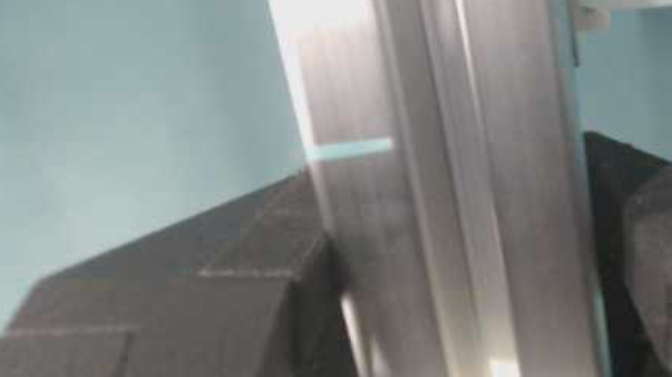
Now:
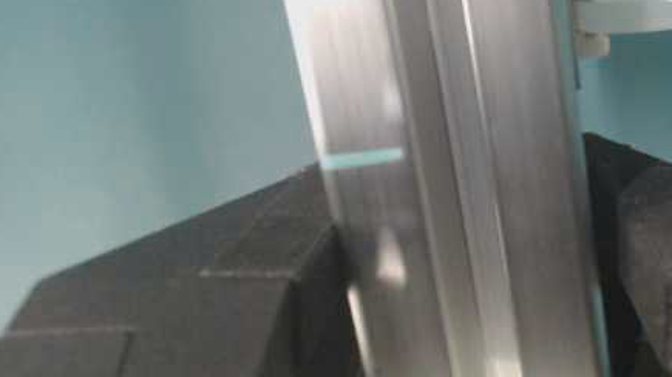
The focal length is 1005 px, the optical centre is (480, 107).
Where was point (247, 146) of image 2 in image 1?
hidden
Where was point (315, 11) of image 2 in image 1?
moved
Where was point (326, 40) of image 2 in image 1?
moved
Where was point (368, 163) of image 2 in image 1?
moved
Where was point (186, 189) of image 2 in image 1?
[258, 108]
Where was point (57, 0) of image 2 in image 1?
out of view
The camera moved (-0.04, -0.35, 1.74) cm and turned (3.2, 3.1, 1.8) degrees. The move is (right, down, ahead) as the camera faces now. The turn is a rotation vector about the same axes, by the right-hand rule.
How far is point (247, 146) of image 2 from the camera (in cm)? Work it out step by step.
In image 1: hidden, so can't triangulate
Depth by eye ~ 29.3 cm
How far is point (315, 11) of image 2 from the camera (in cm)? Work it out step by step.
In image 1: it moved, so can't triangulate
Depth by eye ~ 10.7 cm
